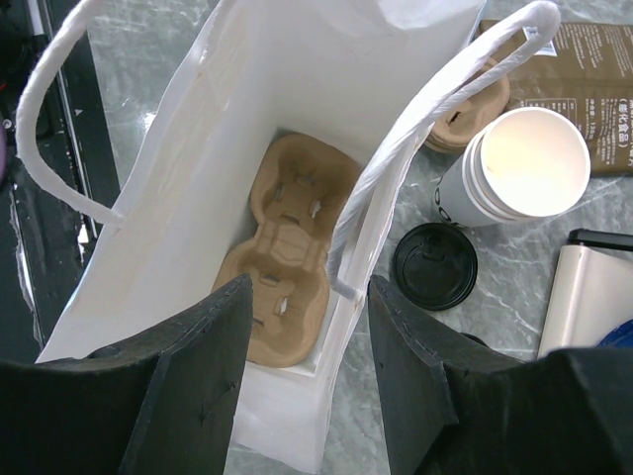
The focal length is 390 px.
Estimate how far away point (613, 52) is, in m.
0.45
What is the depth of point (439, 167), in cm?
44.3
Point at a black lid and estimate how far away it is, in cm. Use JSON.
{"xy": [433, 257], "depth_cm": 41.7}
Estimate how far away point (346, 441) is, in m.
0.40
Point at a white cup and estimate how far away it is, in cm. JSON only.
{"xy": [524, 168], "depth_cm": 29.9}
